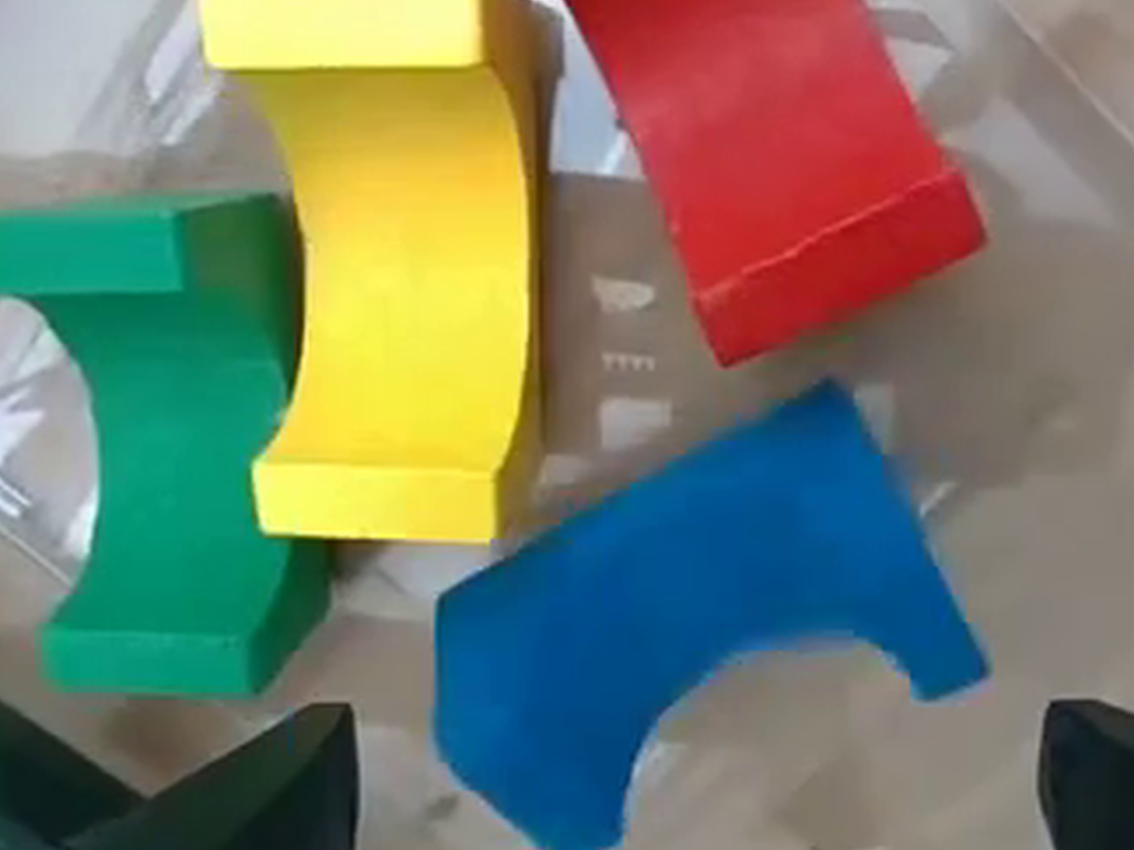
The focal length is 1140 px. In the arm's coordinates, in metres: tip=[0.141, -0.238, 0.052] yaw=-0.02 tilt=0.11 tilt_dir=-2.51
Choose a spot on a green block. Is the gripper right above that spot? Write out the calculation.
Green block: at (159, 278)
Spot straight below the gripper: (689, 616)
Gap right in the image ~ -0.062 m
Gap up in the image ~ 0.040 m
Image right, in the arm's axes = (cos(yaw), sin(yaw)) = (cos(-0.02), sin(-0.02)) = (1.000, -0.020)
Image up, in the arm's axes = (-sin(yaw), cos(yaw)) = (0.020, 1.000)
Move = gap right * image right + gap up * image up = -0.062 * (1.000, -0.020) + 0.040 * (0.020, 1.000) = (-0.061, 0.041) m
New position = tip + move = (0.141, -0.238) + (-0.061, 0.041) = (0.080, -0.197) m
Distance to move = sqrt((-0.061)**2 + 0.041**2) = 0.073 m
Lined up (within 0.02 m)? 0.073 >= 0.02, so no
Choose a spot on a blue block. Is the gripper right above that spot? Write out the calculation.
Blue block: at (757, 550)
Spot straight below the gripper: (689, 616)
Gap right in the image ~ 0.008 m
Gap up in the image ~ 0.008 m
Image right, in the arm's axes = (cos(yaw), sin(yaw)) = (cos(-0.02), sin(-0.02)) = (1.000, -0.020)
Image up, in the arm's axes = (-sin(yaw), cos(yaw)) = (0.020, 1.000)
Move = gap right * image right + gap up * image up = 0.008 * (1.000, -0.020) + 0.008 * (0.020, 1.000) = (0.008, 0.008) m
New position = tip + move = (0.141, -0.238) + (0.008, 0.008) = (0.149, -0.230) m
Distance to move = sqrt(0.008**2 + 0.008**2) = 0.011 m
Lined up (within 0.02 m)? 0.011 < 0.02, so yes
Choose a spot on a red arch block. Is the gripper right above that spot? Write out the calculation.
Red arch block: at (803, 173)
Spot straight below the gripper: (689, 616)
Gap right in the image ~ 0.010 m
Gap up in the image ~ 0.051 m
Image right, in the arm's axes = (cos(yaw), sin(yaw)) = (cos(-0.02), sin(-0.02)) = (1.000, -0.020)
Image up, in the arm's axes = (-sin(yaw), cos(yaw)) = (0.020, 1.000)
Move = gap right * image right + gap up * image up = 0.010 * (1.000, -0.020) + 0.051 * (0.020, 1.000) = (0.011, 0.051) m
New position = tip + move = (0.141, -0.238) + (0.011, 0.051) = (0.152, -0.187) m
Distance to move = sqrt(0.011**2 + 0.051**2) = 0.052 m
Lined up (within 0.02 m)? 0.052 >= 0.02, so no
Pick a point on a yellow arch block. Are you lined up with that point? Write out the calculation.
Yellow arch block: at (383, 61)
Spot straight below the gripper: (689, 616)
Gap right in the image ~ -0.033 m
Gap up in the image ~ 0.062 m
Image right, in the arm's axes = (cos(yaw), sin(yaw)) = (cos(-0.02), sin(-0.02)) = (1.000, -0.020)
Image up, in the arm's axes = (-sin(yaw), cos(yaw)) = (0.020, 1.000)
Move = gap right * image right + gap up * image up = -0.033 * (1.000, -0.020) + 0.062 * (0.020, 1.000) = (-0.032, 0.063) m
New position = tip + move = (0.141, -0.238) + (-0.032, 0.063) = (0.109, -0.175) m
Distance to move = sqrt((-0.032)**2 + 0.063**2) = 0.071 m
Lined up (within 0.02 m)? 0.071 >= 0.02, so no
